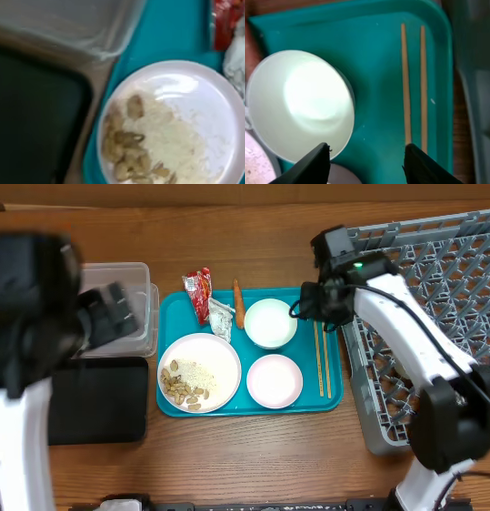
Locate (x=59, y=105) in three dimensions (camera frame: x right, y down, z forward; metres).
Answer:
(-0.073, 0.016, 0.422)

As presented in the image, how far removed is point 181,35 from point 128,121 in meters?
0.124

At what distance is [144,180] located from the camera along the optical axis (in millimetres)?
427

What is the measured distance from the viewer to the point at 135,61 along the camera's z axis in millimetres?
436

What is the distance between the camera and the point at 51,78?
0.421m

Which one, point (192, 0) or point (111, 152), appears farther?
point (192, 0)

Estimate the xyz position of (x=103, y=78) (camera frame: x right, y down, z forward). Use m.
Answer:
(-0.022, -0.017, 0.430)

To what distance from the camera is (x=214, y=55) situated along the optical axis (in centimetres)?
44.9

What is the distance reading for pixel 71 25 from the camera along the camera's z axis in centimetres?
42.4

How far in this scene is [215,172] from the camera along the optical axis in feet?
1.455

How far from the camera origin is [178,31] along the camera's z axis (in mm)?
443

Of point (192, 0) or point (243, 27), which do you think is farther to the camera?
point (192, 0)

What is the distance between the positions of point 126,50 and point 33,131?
14.4cm

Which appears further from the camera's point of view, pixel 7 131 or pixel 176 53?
pixel 176 53

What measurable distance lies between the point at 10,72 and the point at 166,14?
0.652 ft

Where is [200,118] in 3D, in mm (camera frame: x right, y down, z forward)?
(95, 32, 440)

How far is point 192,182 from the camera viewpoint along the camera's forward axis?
0.439 meters

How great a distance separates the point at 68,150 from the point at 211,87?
7.32 inches

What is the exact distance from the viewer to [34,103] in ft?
1.373

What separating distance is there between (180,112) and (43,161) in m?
0.171

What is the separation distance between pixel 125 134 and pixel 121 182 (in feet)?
0.191
